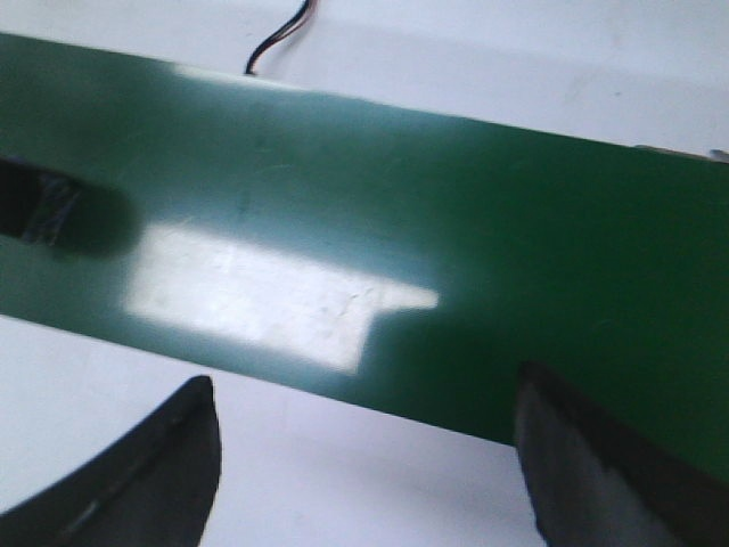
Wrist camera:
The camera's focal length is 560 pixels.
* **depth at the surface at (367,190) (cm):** 27
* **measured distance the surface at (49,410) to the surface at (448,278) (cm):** 26
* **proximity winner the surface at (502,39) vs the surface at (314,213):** surface at (314,213)
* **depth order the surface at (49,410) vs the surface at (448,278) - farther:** surface at (49,410)
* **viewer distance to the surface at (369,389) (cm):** 26
